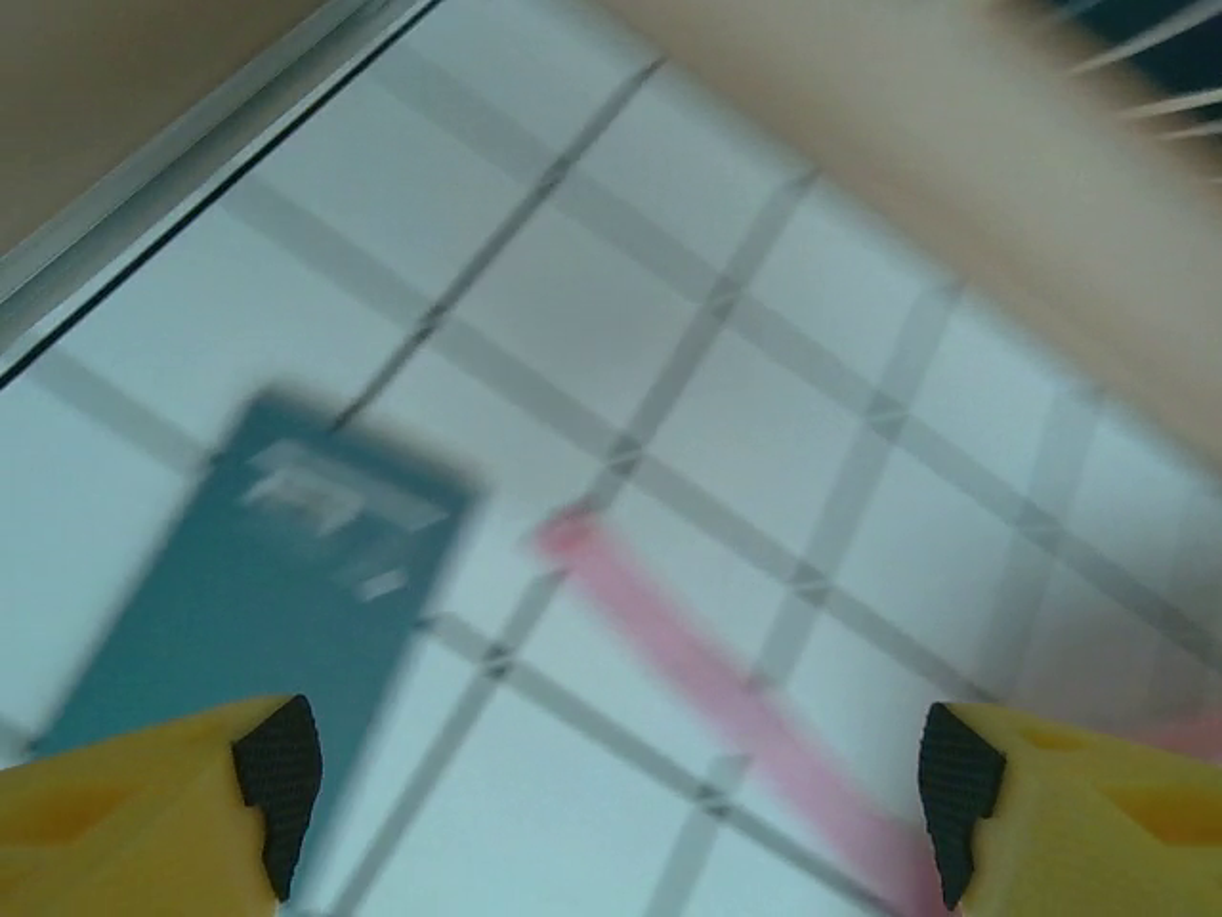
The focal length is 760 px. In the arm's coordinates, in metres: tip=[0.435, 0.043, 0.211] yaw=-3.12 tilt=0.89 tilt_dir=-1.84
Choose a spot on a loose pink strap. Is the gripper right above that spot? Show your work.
Loose pink strap: pixel (709, 688)
Where the gripper would land: (426, 751)
Error right in the image ≈ 0.110 m
Error up in the image ≈ 0.025 m
Image right, in the arm's axes = (cos(yaw), sin(yaw)) = (cos(-3.12), sin(-3.12)) = (-1.000, -0.022)
Image up, in the arm's axes = (-sin(yaw), cos(yaw)) = (0.022, -1.000)
Move = error right × image right + error up × image up = 0.110 × (-1.000, -0.022) + 0.025 × (0.022, -1.000) = (-0.109, -0.027) m
Target = tip + move = (0.435, 0.043) + (-0.109, -0.027) = (0.326, 0.016) m
Length of the move = √((-0.109)² + (-0.027)²) = 0.112 m
Lined up (within 0.02 m)? 0.112 ≥ 0.02, so no
